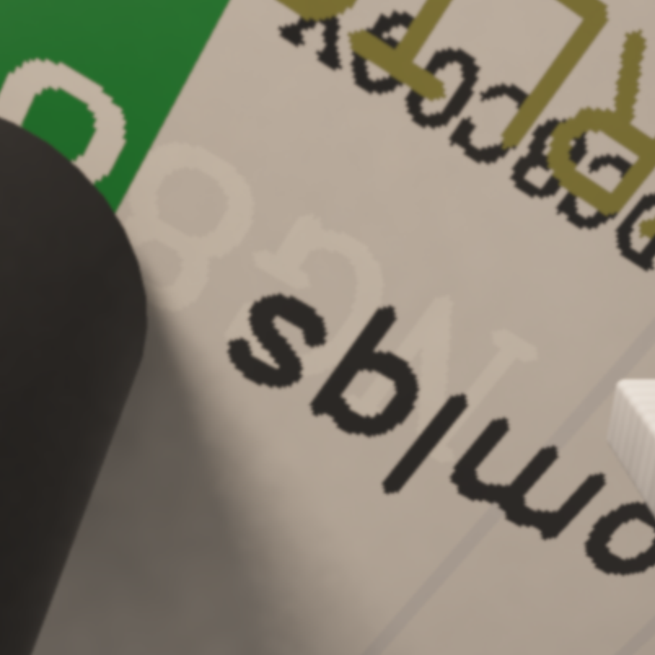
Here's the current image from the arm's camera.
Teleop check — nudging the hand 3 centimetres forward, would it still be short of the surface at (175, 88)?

yes

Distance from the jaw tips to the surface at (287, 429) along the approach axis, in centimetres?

4.4

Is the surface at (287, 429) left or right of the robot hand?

right

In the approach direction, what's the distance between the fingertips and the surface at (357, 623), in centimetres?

4.3

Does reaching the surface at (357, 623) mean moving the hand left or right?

right

